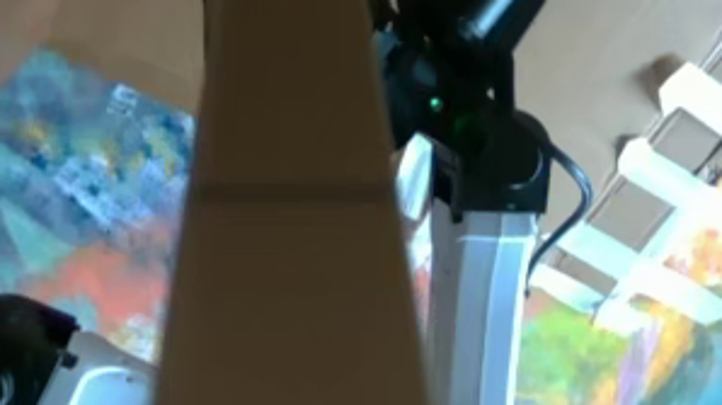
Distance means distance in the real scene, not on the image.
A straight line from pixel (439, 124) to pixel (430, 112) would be 1 centimeter long.
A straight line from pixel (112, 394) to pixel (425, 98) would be 26 centimeters long.
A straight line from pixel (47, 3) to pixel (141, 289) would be 47 centimeters long.
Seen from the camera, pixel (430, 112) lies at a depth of 48 centimeters.
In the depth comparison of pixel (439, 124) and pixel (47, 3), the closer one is pixel (439, 124).
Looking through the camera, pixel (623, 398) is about 132 centimeters away.
